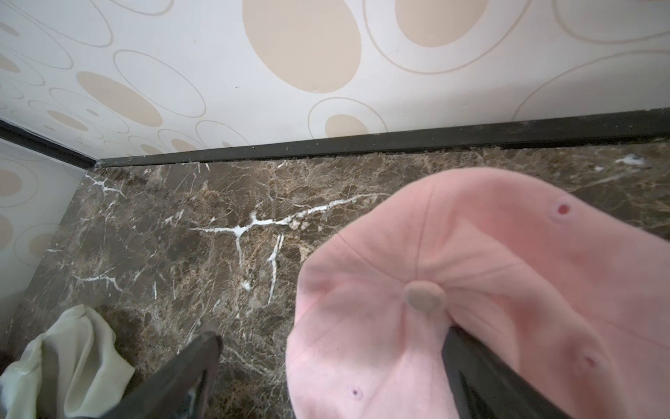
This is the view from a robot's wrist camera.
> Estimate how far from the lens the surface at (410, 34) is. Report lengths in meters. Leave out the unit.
0.178
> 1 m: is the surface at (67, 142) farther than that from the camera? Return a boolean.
false
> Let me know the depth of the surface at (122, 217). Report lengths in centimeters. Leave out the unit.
44.3
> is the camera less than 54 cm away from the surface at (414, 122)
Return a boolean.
true
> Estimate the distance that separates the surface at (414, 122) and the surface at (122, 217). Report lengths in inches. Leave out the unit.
21.0
